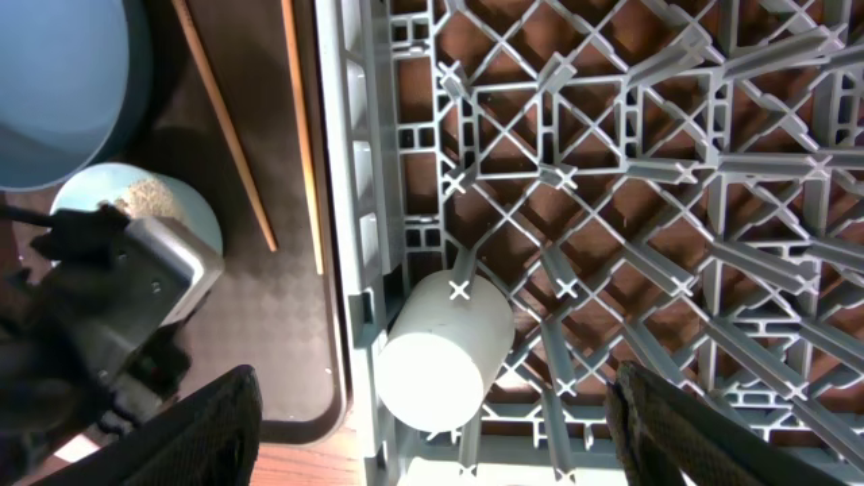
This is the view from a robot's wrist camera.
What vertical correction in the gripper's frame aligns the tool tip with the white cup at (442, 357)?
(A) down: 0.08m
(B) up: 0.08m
A
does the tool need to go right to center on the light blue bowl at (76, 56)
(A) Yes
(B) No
B
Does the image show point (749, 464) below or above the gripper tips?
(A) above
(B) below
B
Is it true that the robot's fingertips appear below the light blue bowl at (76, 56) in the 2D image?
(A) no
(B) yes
B
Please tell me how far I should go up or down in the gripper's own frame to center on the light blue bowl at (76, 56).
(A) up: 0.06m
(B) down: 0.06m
A
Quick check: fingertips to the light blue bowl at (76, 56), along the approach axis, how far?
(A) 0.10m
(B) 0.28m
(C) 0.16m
B
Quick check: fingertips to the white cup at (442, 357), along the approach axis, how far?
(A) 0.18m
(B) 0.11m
B
